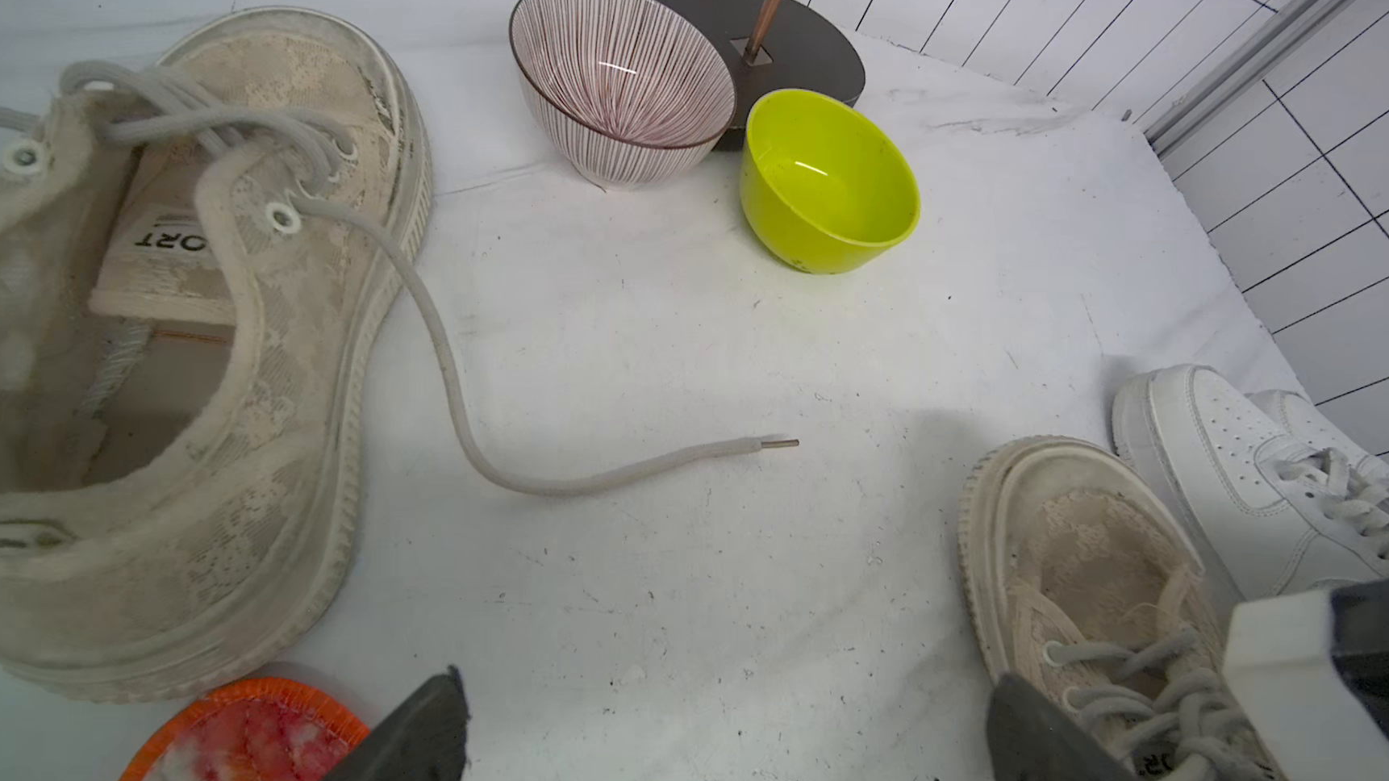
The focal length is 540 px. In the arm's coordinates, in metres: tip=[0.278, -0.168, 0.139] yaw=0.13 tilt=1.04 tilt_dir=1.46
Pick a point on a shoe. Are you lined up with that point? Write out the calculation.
Shoe: pixel (1082, 568)
Spot straight below the gripper: (578, 711)
Offset right in the image ≈ 0.227 m
Offset up in the image ≈ 0.056 m
Image right, in the arm's axes = (cos(yaw), sin(yaw)) = (cos(0.13), sin(0.13)) = (0.992, 0.130)
Image up, in the arm's axes = (-sin(yaw), cos(yaw)) = (-0.130, 0.992)
Move = offset right × image right + offset up × image up = 0.227 × (0.992, 0.130) + 0.056 × (-0.130, 0.992) = (0.218, 0.085) m
Goal = tip + move = (0.278, -0.168) + (0.218, 0.085) = (0.496, -0.083) m
Length of the move = √(0.218² + 0.085²) = 0.234 m
Lined up (within 0.02 m)? 0.234 ≥ 0.02, so no
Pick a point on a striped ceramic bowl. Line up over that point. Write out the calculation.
Striped ceramic bowl: pixel (630, 88)
Spot straight below the gripper: (578, 711)
Offset right in the image ≈ -0.009 m, ignoring height (the point only appears right of the landing spot because of the viewpoint)
Offset up in the image ≈ 0.297 m
Image right, in the arm's axes = (cos(yaw), sin(yaw)) = (cos(0.13), sin(0.13)) = (0.992, 0.130)
Image up, in the arm's axes = (-sin(yaw), cos(yaw)) = (-0.130, 0.992)
Move = offset right × image right + offset up × image up = -0.009 × (0.992, 0.130) + 0.297 × (-0.130, 0.992) = (-0.048, 0.293) m
Goal = tip + move = (0.278, -0.168) + (-0.048, 0.293) = (0.230, 0.125) m
Length of the move = √((-0.048)² + 0.293²) = 0.297 m
Lined up before the move (within 0.02 m)? 0.297 ≥ 0.02, so no
